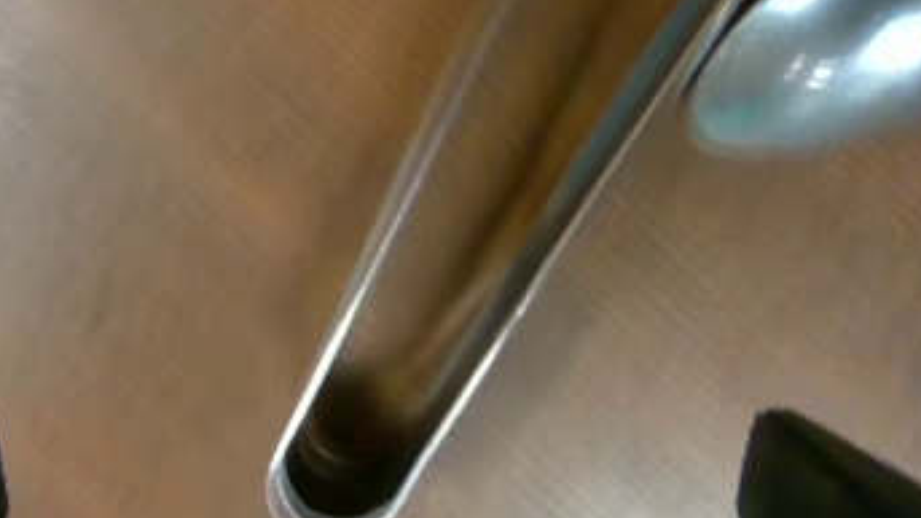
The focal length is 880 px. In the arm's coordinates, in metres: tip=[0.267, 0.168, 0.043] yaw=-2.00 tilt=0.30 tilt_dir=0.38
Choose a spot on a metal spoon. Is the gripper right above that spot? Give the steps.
Metal spoon: pixel (847, 57)
Going straight down, the gripper lands at: (443, 273)
Gap right in the image ≈ 0.054 m
Gap up in the image ≈ 0.040 m
Image right, in the arm's axes = (cos(yaw), sin(yaw)) = (cos(-2.00), sin(-2.00)) = (-0.416, -0.909)
Image up, in the arm's axes = (-sin(yaw), cos(yaw)) = (0.909, -0.416)
Move = gap right * image right + gap up * image up = 0.054 * (-0.416, -0.909) + 0.040 * (0.909, -0.416) = (0.014, -0.066) m
New position = tip + move = (0.267, 0.168) + (0.014, -0.066) = (0.281, 0.102) m
Distance to move = sqrt(0.014^2 + (-0.066)^2) = 0.067 m
Lined up (within 0.02 m)? 0.067 >= 0.02, so no
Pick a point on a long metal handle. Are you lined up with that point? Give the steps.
Long metal handle: pixel (613, 127)
Going straight down, the gripper lands at: (443, 273)
Gap right in the image ≈ 0.026 m
Gap up in the image ≈ 0.026 m
Image right, in the arm's axes = (cos(yaw), sin(yaw)) = (cos(-2.00), sin(-2.00)) = (-0.416, -0.909)
Image up, in the arm's axes = (-sin(yaw), cos(yaw)) = (0.909, -0.416)
Move = gap right * image right + gap up * image up = 0.026 * (-0.416, -0.909) + 0.026 * (0.909, -0.416) = (0.013, -0.034) m
New position = tip + move = (0.267, 0.168) + (0.013, -0.034) = (0.280, 0.134) m
Distance to move = sqrt(0.013^2 + (-0.034)^2) = 0.036 m
Lined up (within 0.02 m)? 0.036 >= 0.02, so no
